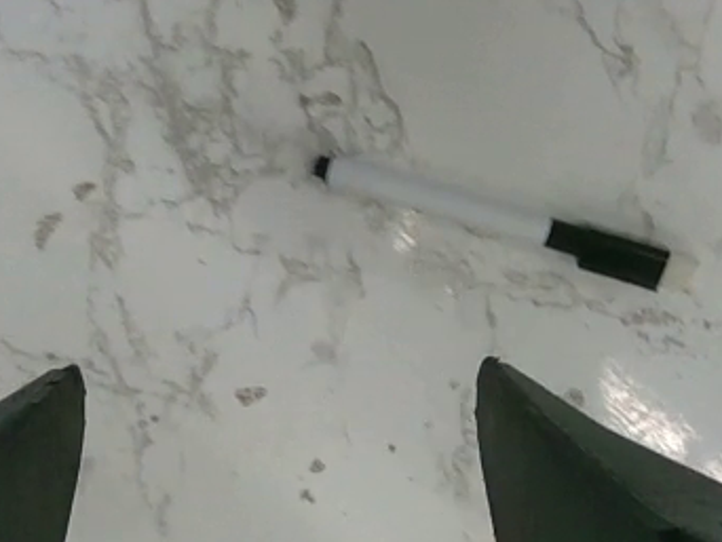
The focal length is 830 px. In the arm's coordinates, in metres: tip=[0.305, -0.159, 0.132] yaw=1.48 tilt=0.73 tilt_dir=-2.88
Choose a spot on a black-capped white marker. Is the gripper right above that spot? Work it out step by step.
Black-capped white marker: at (604, 254)
Where the gripper would land: (394, 264)
Offset right in the picture ~ 0.062 m
Offset up in the picture ~ 0.008 m
Picture right, in the arm's axes = (cos(yaw), sin(yaw)) = (cos(1.48), sin(1.48)) = (0.091, 0.996)
Picture up, in the arm's axes = (-sin(yaw), cos(yaw)) = (-0.996, 0.091)
Move = offset right * picture right + offset up * picture up = 0.062 * (0.091, 0.996) + 0.008 * (-0.996, 0.091) = (-0.002, 0.062) m
Target = tip + move = (0.305, -0.159) + (-0.002, 0.062) = (0.303, -0.097) m
Length of the move = sqrt((-0.002)**2 + 0.062**2) = 0.062 m
Lined up (within 0.02 m)? 0.062 >= 0.02, so no
